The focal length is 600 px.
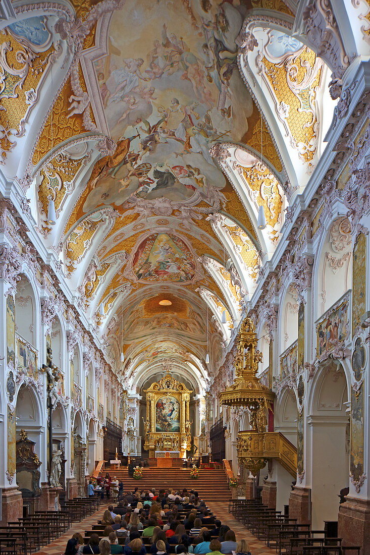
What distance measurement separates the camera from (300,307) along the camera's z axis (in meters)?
16.0

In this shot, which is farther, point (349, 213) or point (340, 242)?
point (340, 242)

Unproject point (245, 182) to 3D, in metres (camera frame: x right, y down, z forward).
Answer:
(2.05, -3.22, 20.27)

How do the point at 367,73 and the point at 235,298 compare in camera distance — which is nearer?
the point at 367,73

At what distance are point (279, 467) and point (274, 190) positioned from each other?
8.77 metres

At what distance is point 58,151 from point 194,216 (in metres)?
9.80

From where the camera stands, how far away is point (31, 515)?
50.8 ft

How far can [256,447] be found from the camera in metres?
17.7

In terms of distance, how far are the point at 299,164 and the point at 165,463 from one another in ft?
87.9

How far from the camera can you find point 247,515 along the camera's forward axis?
60.1 ft

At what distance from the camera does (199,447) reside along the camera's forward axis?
178 ft

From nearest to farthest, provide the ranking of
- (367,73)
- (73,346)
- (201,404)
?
(367,73), (73,346), (201,404)

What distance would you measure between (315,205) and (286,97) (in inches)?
115

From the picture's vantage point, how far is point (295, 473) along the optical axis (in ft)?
56.0

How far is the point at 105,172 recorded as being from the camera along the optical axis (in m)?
21.1

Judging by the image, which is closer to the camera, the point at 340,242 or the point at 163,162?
the point at 340,242

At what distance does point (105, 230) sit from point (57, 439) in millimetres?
8803

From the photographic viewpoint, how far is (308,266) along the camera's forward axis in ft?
49.7

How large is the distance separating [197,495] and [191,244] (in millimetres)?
12428

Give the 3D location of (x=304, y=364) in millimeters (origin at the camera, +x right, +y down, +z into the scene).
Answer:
(2983, 2167, 14992)

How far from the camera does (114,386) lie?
44.2 metres

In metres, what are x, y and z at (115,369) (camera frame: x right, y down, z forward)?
(-4.99, 6.61, 43.19)

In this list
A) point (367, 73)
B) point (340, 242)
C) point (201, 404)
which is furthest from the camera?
point (201, 404)
